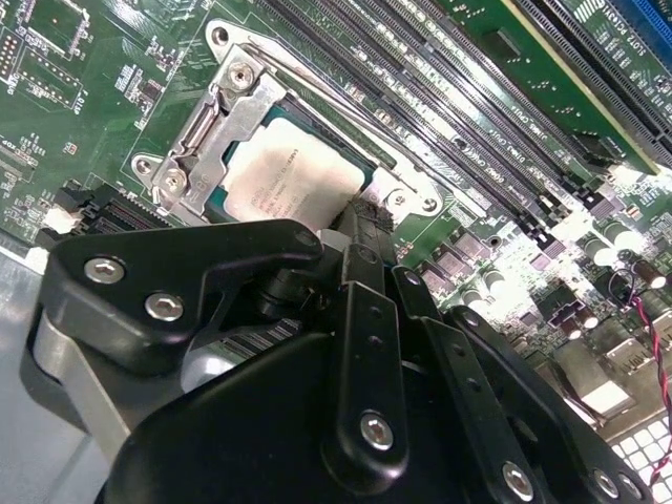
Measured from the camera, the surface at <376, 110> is 14 centimeters away.
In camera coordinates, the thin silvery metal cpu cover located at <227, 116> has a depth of 14 centimeters.
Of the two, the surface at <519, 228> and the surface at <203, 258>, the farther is the surface at <519, 228>.
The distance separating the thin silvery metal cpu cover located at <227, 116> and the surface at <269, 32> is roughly 3 centimeters.
